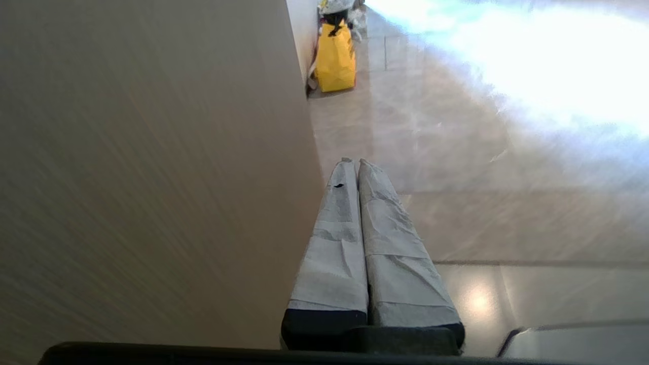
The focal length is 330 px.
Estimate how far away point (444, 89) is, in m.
1.433
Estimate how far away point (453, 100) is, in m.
1.369
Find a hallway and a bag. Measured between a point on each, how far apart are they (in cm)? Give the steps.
Hallway: pixel (494, 112), depth ≈ 127.6 cm
Bag: pixel (336, 55), depth ≈ 139.5 cm
Difference in the image plane ≈ 66.3 cm
Depth difference = 139.5 − 127.6 = 11.9 cm
Straight-line distance = √(difference in the image plane² + depth difference²) = √(66.3² + 11.9²) = 67.4 cm
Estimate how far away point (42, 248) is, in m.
0.133
